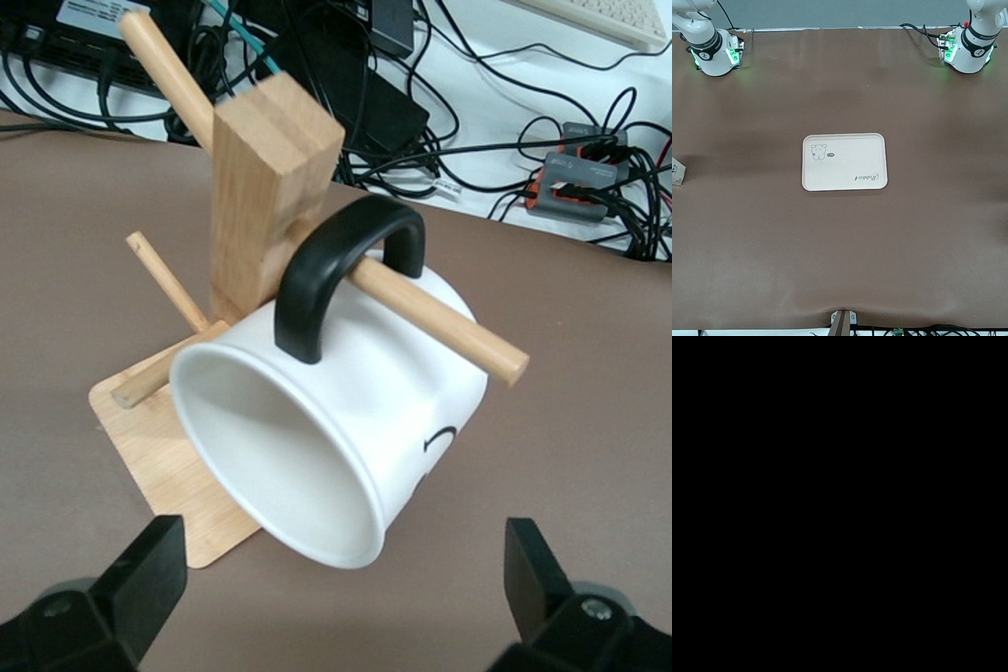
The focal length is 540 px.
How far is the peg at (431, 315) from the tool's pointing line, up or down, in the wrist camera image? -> 71 mm up
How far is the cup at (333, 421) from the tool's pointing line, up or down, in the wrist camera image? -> 39 mm up
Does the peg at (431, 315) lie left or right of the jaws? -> right
